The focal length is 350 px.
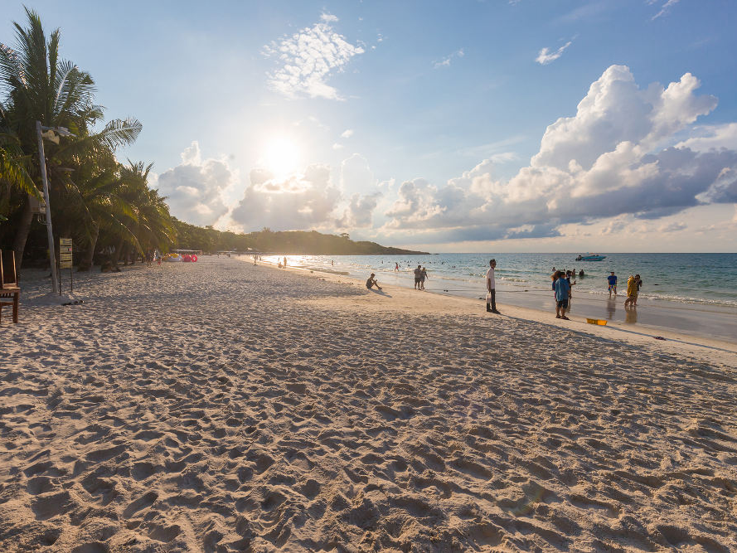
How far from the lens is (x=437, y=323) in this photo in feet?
32.7

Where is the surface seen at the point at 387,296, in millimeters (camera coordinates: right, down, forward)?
(985, 1025, 17815)

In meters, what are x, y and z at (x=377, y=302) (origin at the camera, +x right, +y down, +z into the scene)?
(0.40, 1.11, 14.95)

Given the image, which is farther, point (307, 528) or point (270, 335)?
point (270, 335)

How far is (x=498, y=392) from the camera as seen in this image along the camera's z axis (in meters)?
4.93

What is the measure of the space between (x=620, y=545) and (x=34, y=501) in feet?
13.5

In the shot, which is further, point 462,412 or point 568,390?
point 568,390

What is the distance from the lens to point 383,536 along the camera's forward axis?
2.39 m

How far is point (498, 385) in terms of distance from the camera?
5214mm

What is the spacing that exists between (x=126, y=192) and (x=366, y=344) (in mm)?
27719

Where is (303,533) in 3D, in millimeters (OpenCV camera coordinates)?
(-441, 1741, 2386)

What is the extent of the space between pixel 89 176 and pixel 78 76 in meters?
5.23

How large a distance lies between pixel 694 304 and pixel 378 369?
22.5 metres

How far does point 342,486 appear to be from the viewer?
289 cm

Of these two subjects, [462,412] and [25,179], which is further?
[25,179]

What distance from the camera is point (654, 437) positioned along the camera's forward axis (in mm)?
3820

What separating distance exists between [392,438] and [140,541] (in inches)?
87.7

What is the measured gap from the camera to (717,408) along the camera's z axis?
4.66 m

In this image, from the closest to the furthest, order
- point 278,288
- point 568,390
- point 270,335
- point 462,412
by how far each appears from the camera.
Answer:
point 462,412 < point 568,390 < point 270,335 < point 278,288

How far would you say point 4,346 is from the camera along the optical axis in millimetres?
6213

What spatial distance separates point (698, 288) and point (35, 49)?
43.9 meters

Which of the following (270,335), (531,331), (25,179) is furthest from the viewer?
(25,179)

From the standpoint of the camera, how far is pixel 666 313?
1537cm
